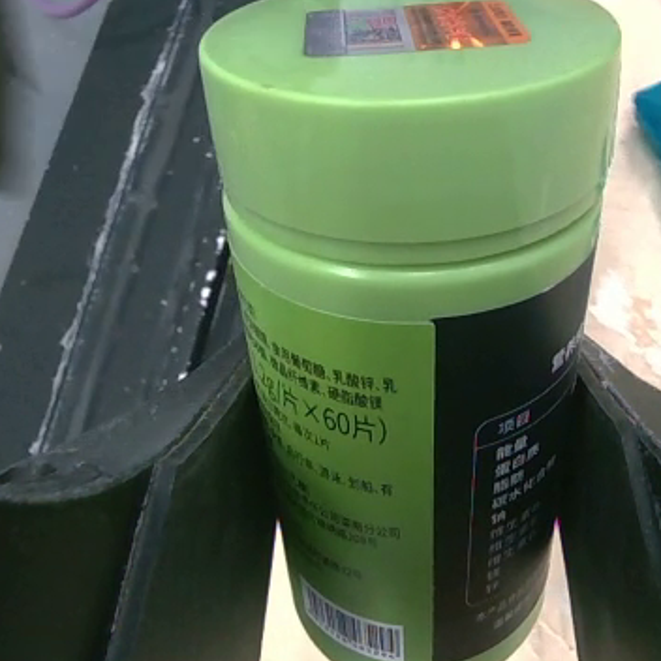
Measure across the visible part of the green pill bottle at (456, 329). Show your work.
True span ≈ 4.2 cm
Edges: (246, 329), (579, 329)
Span in the image = 579 - 246 = 333 px
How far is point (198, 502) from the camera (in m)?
0.084
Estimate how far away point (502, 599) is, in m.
0.114
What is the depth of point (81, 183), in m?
0.373
